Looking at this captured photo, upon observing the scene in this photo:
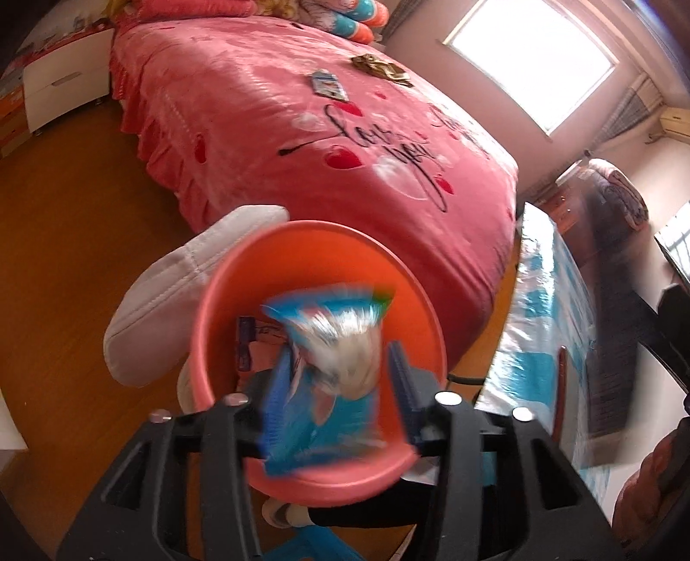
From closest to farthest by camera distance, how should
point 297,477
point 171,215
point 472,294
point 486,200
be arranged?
point 297,477 < point 472,294 < point 486,200 < point 171,215

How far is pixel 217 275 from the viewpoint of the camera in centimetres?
15.9

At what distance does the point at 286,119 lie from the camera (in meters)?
0.360

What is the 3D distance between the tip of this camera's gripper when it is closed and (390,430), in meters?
0.144

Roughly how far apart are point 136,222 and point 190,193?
325 mm

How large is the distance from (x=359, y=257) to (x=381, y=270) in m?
0.025

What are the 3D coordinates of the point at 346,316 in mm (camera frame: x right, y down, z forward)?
(2, 13, 104)

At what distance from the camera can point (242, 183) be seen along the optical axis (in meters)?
0.377

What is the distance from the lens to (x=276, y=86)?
0.410 metres

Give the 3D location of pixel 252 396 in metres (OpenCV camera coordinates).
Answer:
(-0.030, 0.038, 0.080)

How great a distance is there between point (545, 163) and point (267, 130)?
109.56 inches

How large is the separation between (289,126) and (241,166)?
0.325ft

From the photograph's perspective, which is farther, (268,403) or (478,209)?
(478,209)

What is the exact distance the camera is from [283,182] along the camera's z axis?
0.346 metres

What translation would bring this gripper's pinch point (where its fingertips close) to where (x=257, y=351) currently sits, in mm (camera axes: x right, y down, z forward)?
(-101, 49, 169)

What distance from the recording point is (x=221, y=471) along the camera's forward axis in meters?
0.046

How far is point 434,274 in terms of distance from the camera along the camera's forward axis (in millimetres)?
324

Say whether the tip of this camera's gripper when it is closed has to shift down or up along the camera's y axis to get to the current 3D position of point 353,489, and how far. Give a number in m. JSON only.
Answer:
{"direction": "down", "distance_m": 0.102}

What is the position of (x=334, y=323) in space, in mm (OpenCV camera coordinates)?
(-3, 16, 101)

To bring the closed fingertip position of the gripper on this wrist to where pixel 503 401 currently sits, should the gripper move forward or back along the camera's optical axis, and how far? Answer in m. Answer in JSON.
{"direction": "forward", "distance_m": 0.031}

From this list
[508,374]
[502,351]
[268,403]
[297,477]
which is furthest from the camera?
[502,351]

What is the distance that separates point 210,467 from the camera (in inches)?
1.83

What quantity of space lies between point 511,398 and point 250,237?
9.29 inches

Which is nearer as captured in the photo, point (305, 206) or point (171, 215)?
point (305, 206)

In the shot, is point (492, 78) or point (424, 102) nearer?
point (424, 102)

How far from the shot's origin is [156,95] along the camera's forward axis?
1.350 feet

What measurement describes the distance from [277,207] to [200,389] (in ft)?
0.719
